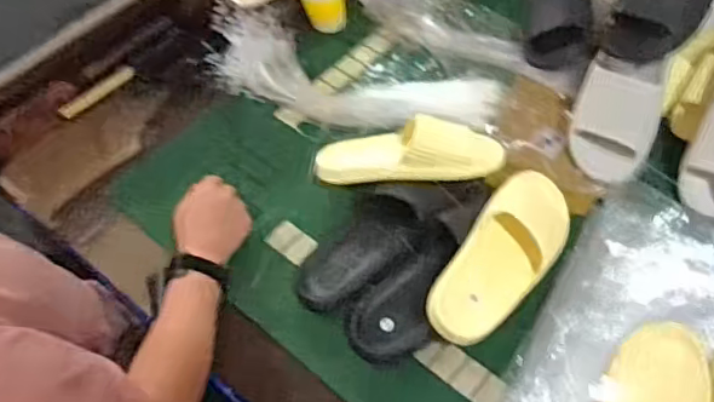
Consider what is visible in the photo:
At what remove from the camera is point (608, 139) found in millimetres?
811

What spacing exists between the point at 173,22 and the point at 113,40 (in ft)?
0.30

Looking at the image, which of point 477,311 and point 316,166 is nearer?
point 477,311

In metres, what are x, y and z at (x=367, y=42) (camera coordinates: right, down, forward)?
(0.021, -0.239, 1.039)

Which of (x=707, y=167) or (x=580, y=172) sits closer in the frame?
(x=707, y=167)

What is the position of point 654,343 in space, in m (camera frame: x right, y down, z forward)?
(0.318, 0.154, 0.678)

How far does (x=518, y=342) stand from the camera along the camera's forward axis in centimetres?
73.7

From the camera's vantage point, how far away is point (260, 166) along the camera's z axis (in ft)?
3.05

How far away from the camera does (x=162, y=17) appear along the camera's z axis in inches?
43.37

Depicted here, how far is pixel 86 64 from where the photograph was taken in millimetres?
1063

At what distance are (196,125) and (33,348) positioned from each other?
43.4 centimetres

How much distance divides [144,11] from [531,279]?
0.71m

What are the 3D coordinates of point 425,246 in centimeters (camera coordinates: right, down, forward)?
(8.3, 5.3, 79.2)

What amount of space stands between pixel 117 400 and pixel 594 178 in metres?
0.57

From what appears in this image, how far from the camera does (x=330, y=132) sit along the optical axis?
941 mm

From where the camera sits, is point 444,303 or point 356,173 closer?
point 444,303

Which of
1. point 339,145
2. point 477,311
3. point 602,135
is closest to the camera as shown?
point 477,311

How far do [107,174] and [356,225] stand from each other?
1.143ft

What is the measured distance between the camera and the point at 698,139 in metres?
0.77

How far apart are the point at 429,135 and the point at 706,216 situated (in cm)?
35.3

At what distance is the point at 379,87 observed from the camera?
98.7 cm

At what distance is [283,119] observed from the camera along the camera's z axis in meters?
0.96

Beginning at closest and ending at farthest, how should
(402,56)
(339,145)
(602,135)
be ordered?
(602,135) → (339,145) → (402,56)
